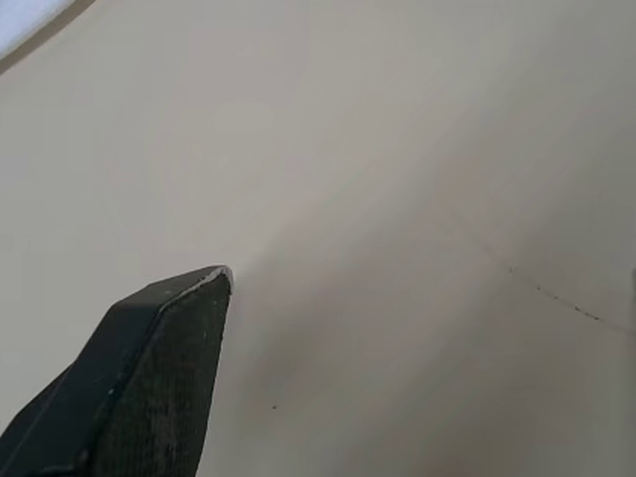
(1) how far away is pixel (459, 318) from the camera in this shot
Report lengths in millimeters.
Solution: Roughly 107 mm.
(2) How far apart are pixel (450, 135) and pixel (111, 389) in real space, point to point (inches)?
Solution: Roughly 3.2 in.
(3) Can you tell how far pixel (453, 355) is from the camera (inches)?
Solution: Roughly 4.1 in.
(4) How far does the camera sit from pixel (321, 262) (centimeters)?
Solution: Roughly 11.7 cm.
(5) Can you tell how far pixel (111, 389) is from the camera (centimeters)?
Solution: Roughly 6.4 cm.
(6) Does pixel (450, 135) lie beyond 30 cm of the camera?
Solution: No.
